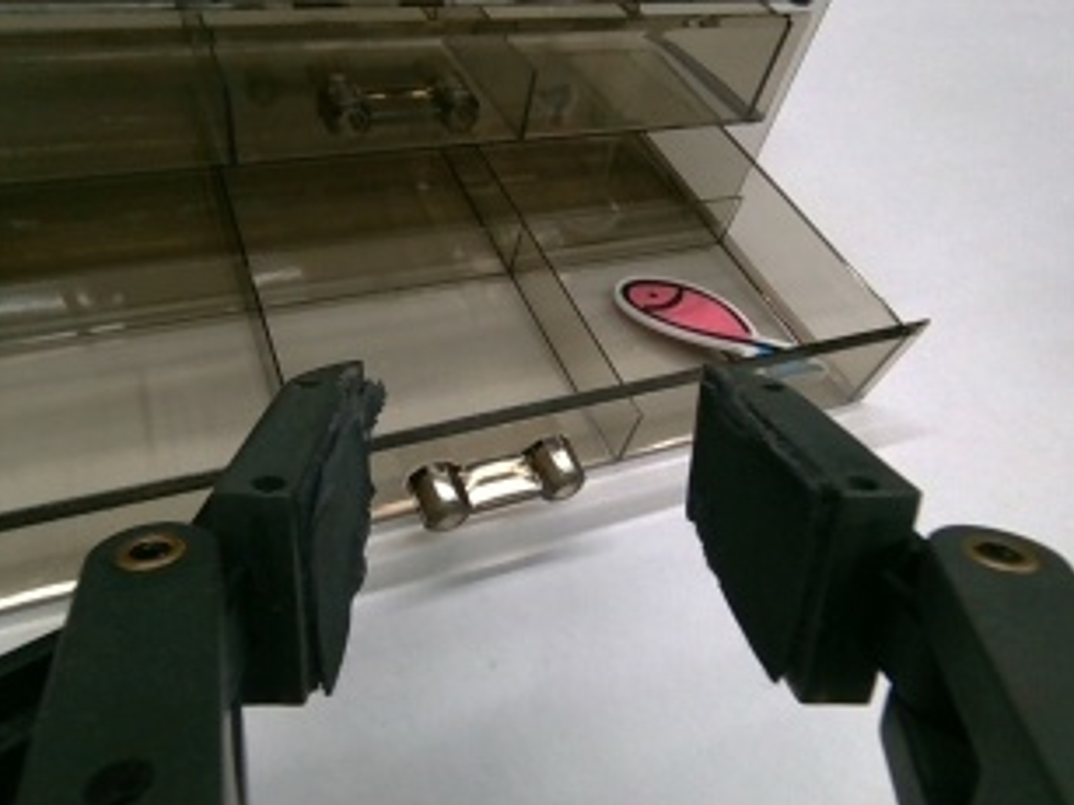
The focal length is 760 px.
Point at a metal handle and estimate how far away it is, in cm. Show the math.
Pixel: (495, 481)
Edge pixels: (416, 503), (578, 459)
Size in pixels = √((578 − 416)² + (503 − 459)²) = 168 px
Physical size ≈ 3.4 cm
Depth = focal length × physical size / size in pixels = 760 × 3.4 / 168 = 15.4 cm
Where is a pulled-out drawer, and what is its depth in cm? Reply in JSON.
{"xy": [400, 330], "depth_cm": 19.5}
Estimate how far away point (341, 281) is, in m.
0.202
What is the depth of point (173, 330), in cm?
18.2
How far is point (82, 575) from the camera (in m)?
0.067
